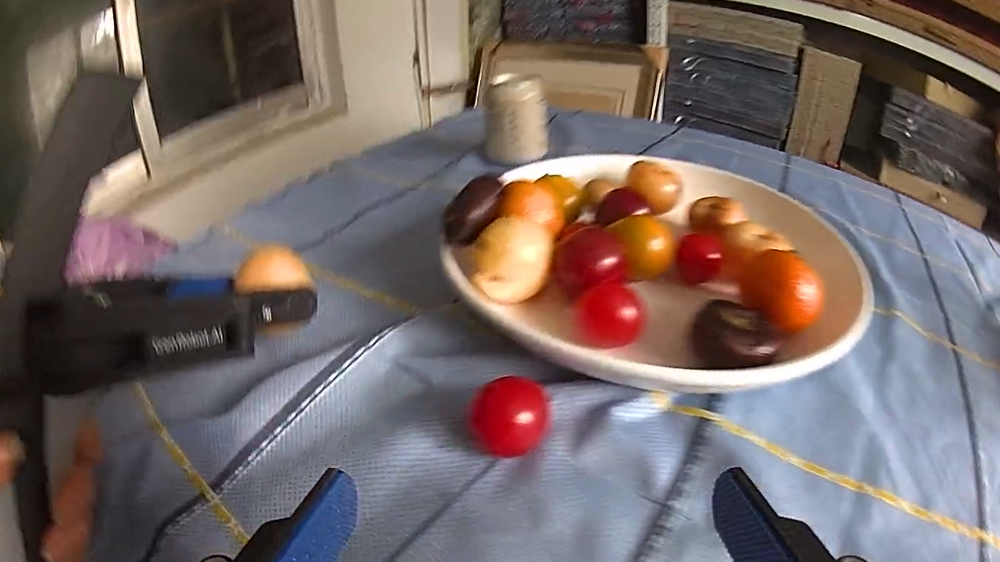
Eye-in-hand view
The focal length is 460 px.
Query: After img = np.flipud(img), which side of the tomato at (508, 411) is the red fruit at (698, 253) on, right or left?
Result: right
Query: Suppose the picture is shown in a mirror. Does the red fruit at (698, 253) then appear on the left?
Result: yes
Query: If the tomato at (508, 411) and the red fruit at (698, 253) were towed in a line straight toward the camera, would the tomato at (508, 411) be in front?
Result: yes
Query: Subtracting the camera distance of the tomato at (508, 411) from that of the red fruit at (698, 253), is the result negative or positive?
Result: positive
